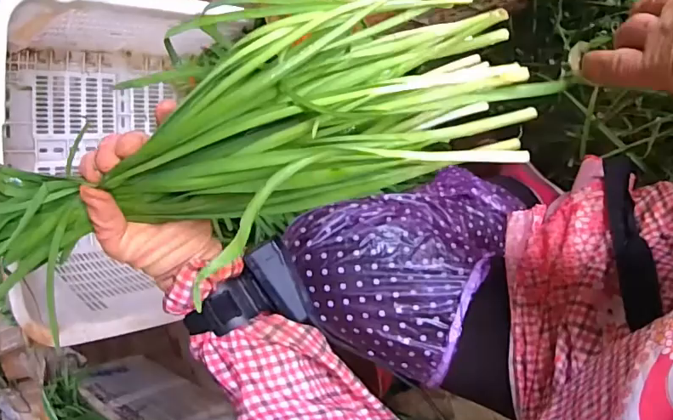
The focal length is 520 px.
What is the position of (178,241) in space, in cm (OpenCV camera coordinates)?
(-12.1, 2.8, 38.7)

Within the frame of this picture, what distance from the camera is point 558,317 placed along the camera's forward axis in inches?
16.63

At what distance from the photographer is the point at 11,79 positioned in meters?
0.790

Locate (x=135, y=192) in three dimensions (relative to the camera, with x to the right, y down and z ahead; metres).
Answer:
(-0.147, -0.006, 0.362)

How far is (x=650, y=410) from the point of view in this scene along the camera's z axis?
23.3cm

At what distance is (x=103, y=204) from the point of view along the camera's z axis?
0.348 meters

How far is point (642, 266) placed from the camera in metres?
0.370

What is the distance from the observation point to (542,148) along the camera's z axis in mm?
774

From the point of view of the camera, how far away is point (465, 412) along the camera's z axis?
0.822m

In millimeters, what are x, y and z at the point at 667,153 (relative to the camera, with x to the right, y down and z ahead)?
(458, -62, 622)

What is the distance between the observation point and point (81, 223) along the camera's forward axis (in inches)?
14.87

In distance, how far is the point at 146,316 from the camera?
726 millimetres
